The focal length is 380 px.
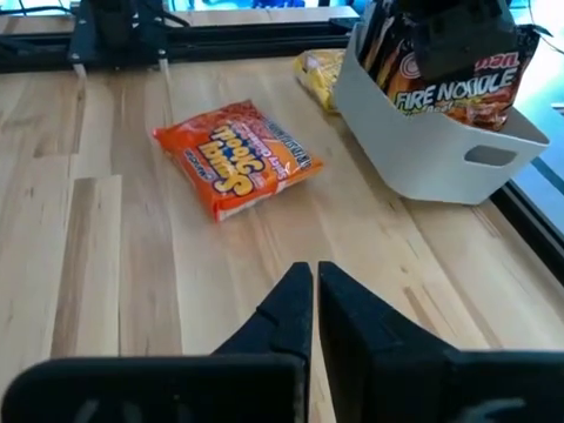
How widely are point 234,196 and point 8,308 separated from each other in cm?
18.9

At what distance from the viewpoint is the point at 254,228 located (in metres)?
0.347

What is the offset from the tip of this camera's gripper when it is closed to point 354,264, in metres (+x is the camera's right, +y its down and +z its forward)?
(0.052, 0.027, 0.218)

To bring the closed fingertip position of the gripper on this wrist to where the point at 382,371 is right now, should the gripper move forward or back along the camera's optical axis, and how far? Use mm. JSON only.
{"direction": "back", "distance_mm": 53}

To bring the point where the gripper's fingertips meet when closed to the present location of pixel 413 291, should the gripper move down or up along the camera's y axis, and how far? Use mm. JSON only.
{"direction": "down", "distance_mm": 48}

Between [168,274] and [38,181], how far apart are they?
0.575 feet

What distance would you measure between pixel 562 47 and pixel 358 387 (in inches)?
141.78

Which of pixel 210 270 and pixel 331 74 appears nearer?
pixel 210 270

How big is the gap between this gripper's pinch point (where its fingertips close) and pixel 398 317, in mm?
39

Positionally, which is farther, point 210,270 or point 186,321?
point 210,270

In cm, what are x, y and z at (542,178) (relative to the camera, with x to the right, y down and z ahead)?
(120.9, -15.5, 176.7)

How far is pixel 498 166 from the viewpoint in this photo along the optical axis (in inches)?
13.34

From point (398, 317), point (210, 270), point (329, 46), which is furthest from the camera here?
point (329, 46)

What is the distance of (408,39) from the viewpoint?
31.4 centimetres

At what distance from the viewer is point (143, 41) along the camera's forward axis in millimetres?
508

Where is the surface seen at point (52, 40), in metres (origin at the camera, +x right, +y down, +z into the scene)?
(-0.314, -0.234, 0.515)

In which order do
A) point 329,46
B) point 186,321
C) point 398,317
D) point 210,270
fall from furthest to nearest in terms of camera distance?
point 329,46, point 210,270, point 186,321, point 398,317

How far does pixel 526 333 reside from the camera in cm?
29.6

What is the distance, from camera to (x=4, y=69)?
48.2cm

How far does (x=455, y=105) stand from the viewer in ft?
1.100

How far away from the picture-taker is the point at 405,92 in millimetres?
329

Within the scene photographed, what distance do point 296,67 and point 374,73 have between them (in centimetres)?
17.8

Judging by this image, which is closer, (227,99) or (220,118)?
(220,118)

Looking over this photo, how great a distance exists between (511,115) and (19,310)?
1.480 feet

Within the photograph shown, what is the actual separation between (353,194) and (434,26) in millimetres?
176

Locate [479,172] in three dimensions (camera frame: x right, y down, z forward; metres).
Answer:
(0.174, -0.035, 0.336)

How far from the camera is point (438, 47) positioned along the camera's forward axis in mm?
237
